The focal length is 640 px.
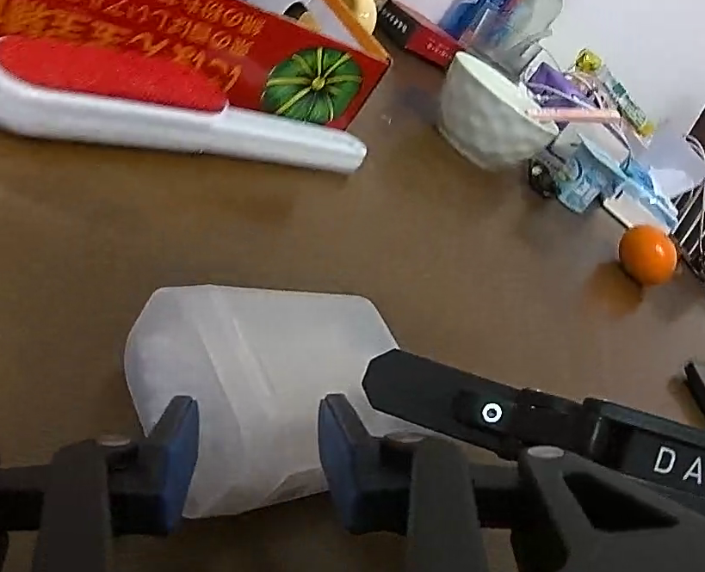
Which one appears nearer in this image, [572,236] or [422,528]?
[422,528]

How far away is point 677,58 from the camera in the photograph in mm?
991

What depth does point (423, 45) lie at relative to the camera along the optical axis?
0.754m

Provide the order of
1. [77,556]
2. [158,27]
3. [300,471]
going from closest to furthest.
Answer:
[77,556], [300,471], [158,27]

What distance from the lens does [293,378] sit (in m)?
0.164

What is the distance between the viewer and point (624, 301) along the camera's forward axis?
1.801 feet

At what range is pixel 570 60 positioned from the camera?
0.943 meters

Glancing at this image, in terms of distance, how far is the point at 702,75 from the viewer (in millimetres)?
1032

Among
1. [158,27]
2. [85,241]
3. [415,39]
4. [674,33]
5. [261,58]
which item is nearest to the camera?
[85,241]

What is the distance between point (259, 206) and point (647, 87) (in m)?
0.967

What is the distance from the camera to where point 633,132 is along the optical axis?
0.887m

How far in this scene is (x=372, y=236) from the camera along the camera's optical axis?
13.94 inches

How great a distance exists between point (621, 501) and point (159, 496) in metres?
0.071

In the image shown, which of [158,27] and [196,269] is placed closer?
[196,269]

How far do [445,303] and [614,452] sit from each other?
0.697 feet

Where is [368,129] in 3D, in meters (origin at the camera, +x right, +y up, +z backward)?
(0.014, 0.117, -0.472)

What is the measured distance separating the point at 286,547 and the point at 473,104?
43.4 centimetres

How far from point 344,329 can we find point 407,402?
3.4 cm

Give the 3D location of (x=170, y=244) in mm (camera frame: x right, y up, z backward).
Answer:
(-73, 17, -252)

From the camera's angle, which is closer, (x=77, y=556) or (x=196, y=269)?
(x=77, y=556)

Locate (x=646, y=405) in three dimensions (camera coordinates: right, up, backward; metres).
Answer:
(0.213, -0.086, -0.423)

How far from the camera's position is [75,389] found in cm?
17.9

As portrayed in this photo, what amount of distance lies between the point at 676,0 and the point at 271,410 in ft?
3.519
